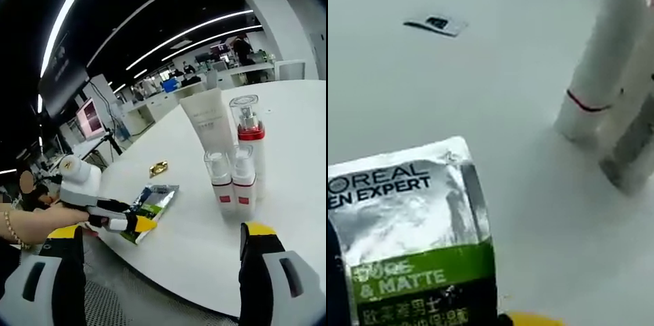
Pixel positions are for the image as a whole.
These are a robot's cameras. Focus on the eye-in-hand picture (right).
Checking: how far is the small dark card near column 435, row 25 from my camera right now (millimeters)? Estimated at 305 mm.
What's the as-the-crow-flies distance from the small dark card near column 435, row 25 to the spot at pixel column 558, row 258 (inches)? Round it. The distance is about 11 in.
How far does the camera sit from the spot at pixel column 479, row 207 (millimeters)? Estimated at 161 mm.
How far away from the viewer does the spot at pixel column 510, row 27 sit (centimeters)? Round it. Estimated at 35 cm.
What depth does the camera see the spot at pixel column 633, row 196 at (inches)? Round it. The camera is 8 in from the spot at pixel column 633, row 196.
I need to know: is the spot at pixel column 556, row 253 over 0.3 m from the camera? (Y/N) N.
